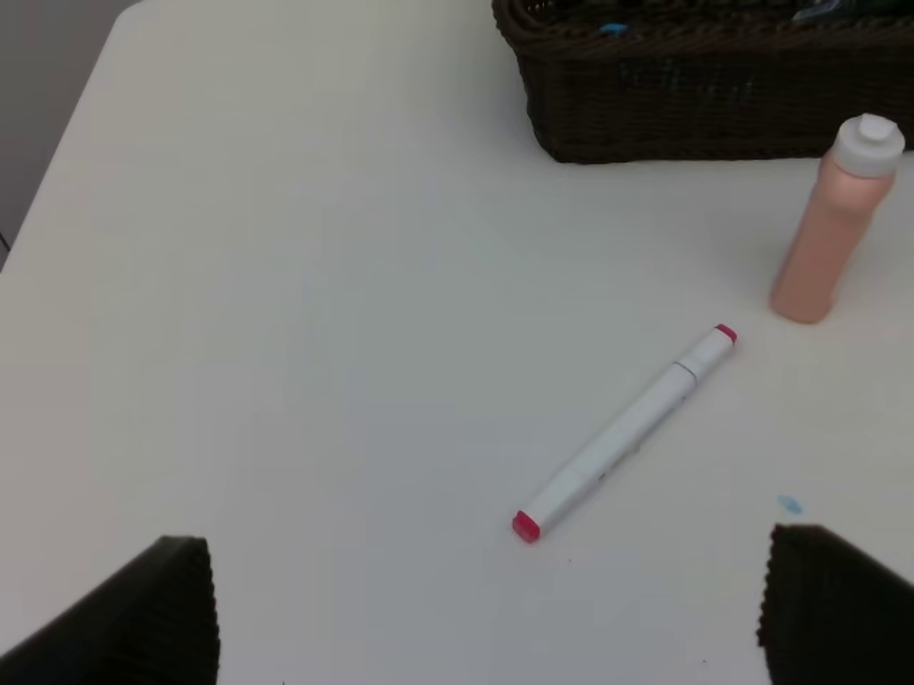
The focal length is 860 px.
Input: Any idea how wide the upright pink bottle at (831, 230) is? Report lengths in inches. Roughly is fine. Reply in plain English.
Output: The real-world width of the upright pink bottle at (831, 230) is close to 1in.
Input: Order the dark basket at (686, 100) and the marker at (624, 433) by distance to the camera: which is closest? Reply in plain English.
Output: When the dark basket at (686, 100) and the marker at (624, 433) are compared by distance to the camera, the closer is the marker.
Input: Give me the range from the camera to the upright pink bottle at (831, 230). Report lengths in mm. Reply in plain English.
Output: The range from the camera to the upright pink bottle at (831, 230) is 420mm.
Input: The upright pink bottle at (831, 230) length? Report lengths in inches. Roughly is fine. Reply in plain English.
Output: The estimated length of the upright pink bottle at (831, 230) is 4in.
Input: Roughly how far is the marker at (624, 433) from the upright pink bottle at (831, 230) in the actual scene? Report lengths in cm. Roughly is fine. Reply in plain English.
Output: Going straight from the marker at (624, 433) to the upright pink bottle at (831, 230) covers 14cm.
